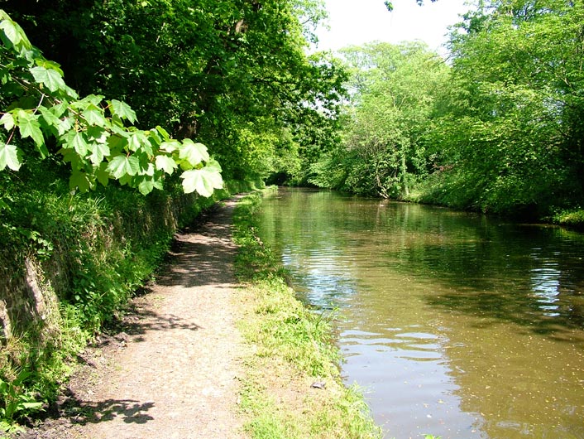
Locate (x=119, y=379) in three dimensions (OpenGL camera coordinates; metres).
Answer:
(-1.96, -1.82, -5.11)

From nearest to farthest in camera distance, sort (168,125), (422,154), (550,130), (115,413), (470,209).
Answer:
(115,413)
(168,125)
(550,130)
(470,209)
(422,154)

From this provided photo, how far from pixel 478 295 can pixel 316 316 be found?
14.5 ft

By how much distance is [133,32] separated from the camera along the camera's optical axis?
10281 millimetres

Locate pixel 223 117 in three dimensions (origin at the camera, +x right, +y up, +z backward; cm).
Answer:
(-196, 294, -1291)

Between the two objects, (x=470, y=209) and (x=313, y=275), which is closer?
(x=313, y=275)

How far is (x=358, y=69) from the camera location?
2367 inches

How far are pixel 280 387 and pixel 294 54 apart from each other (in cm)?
1140

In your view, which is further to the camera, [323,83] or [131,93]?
[323,83]

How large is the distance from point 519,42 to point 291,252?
1870cm

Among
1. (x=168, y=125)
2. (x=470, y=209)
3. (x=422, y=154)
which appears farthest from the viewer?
(x=422, y=154)

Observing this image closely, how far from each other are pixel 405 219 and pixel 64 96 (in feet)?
81.0

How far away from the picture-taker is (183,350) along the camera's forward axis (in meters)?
5.95

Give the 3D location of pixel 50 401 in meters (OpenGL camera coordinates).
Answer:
(-2.34, -1.75, -4.33)

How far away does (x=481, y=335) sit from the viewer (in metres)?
7.85

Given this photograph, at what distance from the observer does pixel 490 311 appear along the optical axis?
30.1ft

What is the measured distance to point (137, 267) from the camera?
884 cm

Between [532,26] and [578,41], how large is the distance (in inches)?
101

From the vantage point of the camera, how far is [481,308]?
9328 mm

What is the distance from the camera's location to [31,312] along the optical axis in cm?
475

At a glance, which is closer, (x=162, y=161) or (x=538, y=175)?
(x=162, y=161)

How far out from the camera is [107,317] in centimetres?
657

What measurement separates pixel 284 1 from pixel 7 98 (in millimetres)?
11901
